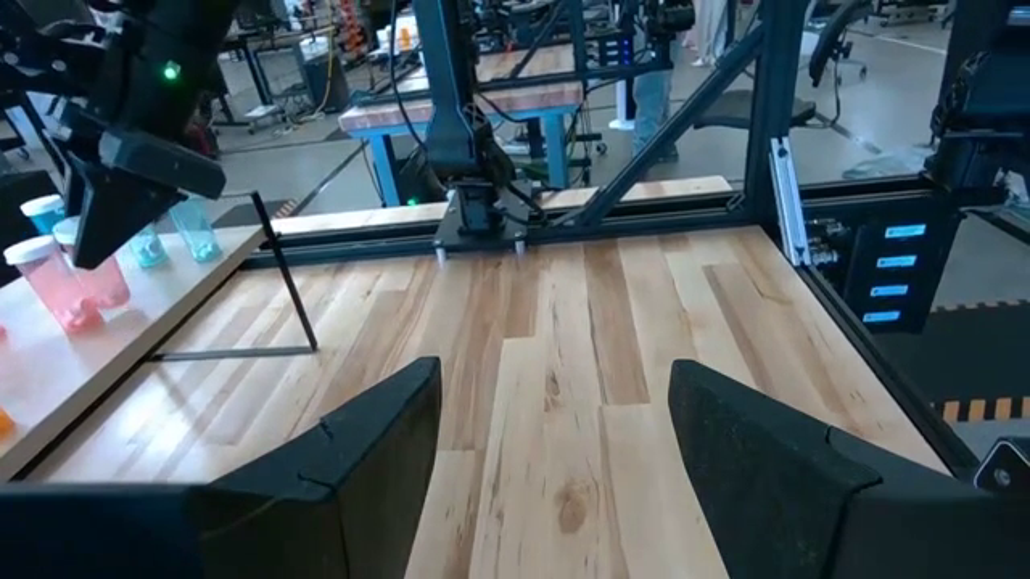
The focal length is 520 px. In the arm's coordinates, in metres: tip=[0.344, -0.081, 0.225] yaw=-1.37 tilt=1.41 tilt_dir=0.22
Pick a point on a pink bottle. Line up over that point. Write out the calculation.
Pink bottle: pixel (34, 256)
Spot straight below the gripper: below the picture
Error right in the picture ≈ -0.328 m
Error up in the picture ≈ 0.215 m
Picture right, in the arm's axes = (cos(yaw), sin(yaw)) = (cos(-1.37), sin(-1.37)) = (0.199, -0.980)
Picture up, in the arm's axes = (-sin(yaw), cos(yaw)) = (0.980, 0.199)
Move = error right * picture right + error up * picture up = -0.328 * (0.199, -0.980) + 0.215 * (0.980, 0.199) = (0.145, 0.364) m
Target = tip + move = (0.344, -0.081) + (0.145, 0.364) = (0.489, 0.283) m
Length of the move = sqrt(0.145^2 + 0.364^2) = 0.392 m
Lined up before moving (within 0.02 m)? 0.392 >= 0.02, so no
